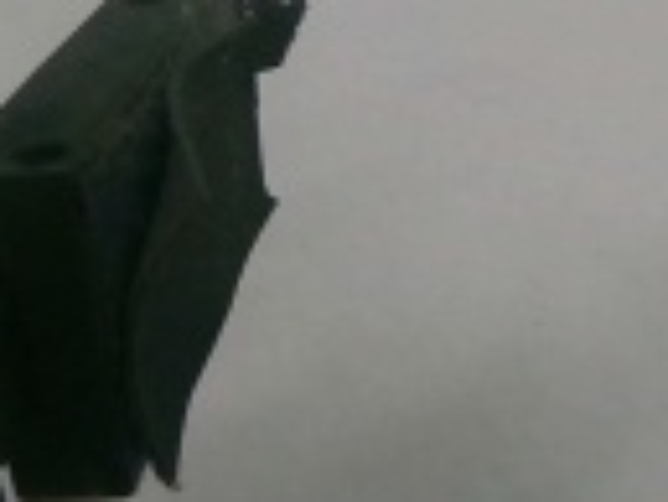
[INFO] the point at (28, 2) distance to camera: 18.8 cm
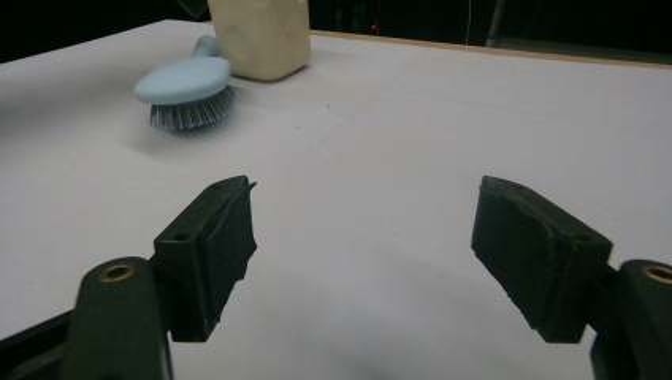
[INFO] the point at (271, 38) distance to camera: 33.2 cm
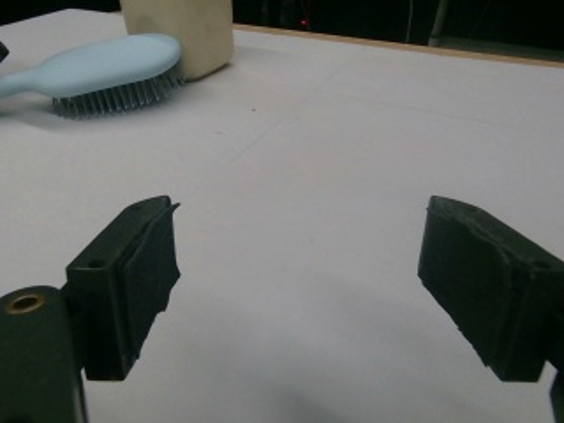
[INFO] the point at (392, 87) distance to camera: 34.0 cm
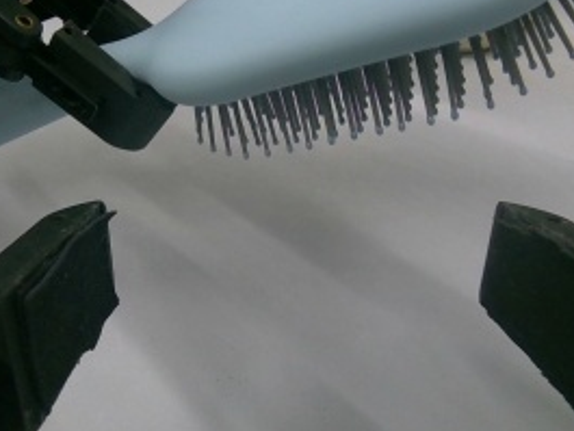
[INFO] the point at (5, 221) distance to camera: 21.9 cm
